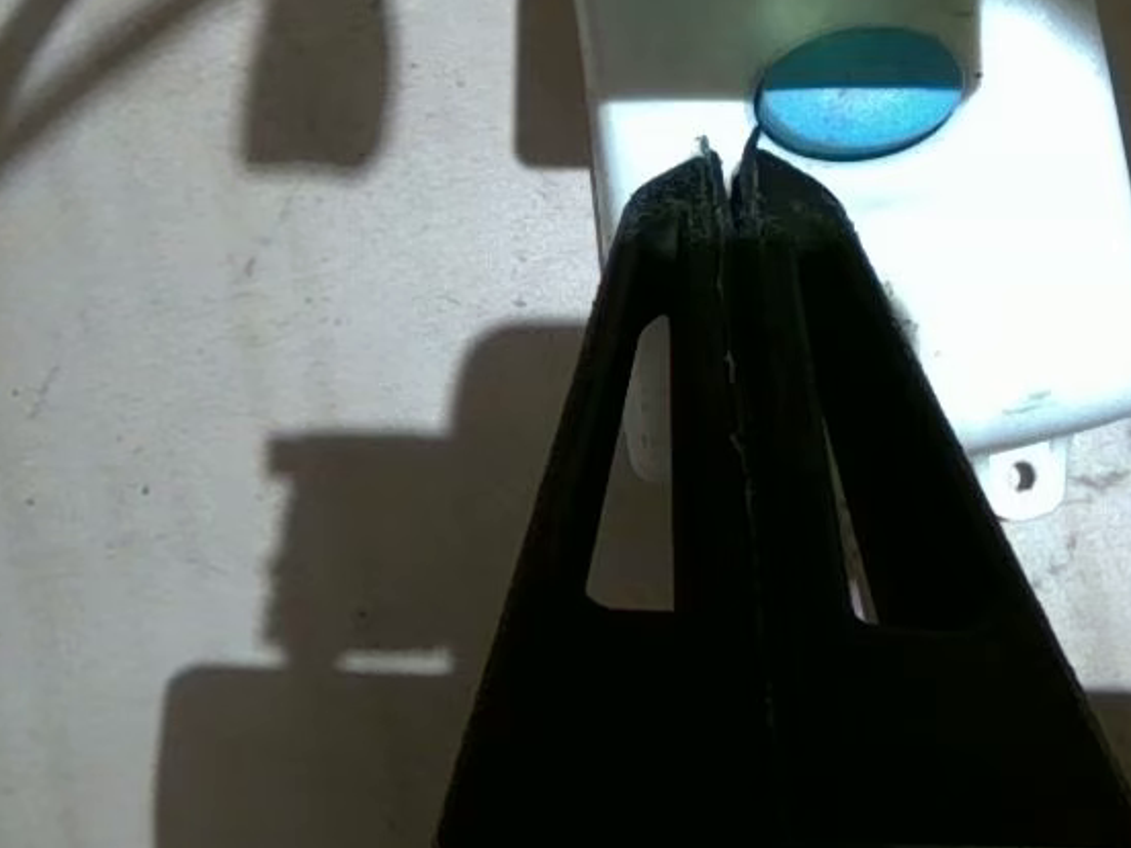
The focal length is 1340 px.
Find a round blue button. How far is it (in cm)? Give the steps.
Pixel: (859, 89)
Opposite edges: (757, 113), (962, 73)
Apparent span = √((962 - 757)² + (113 - 73)²) = 209 px
Physical span ≈ 2.1 cm
Depth = focal length · physical span / apparent span = 1340 · 2.1 / 209 = 13.5 cm
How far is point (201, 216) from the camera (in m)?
0.17
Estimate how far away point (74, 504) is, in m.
0.17
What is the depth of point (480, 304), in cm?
17.1
